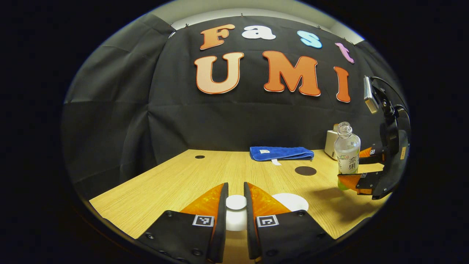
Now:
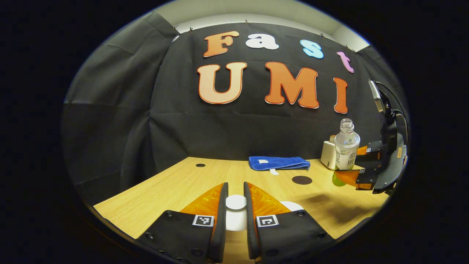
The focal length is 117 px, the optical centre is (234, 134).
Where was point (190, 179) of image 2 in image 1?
[188, 170]
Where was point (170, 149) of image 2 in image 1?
[170, 142]
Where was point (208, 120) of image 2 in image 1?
[207, 111]
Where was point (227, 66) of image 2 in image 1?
[224, 56]
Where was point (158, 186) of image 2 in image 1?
[154, 178]
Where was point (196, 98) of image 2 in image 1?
[194, 90]
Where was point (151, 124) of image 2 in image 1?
[150, 117]
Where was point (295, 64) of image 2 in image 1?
[293, 53]
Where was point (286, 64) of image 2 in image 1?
[284, 53]
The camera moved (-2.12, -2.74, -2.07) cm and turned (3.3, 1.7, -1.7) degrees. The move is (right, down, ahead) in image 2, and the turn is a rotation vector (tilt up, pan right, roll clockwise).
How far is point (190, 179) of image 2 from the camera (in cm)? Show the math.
In image 1: (188, 170)
Lens distortion: too large to triangulate
Depth: about 42.7 cm
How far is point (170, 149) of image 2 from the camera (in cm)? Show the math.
In image 1: (170, 142)
Lens distortion: too large to triangulate
Depth: about 69.2 cm
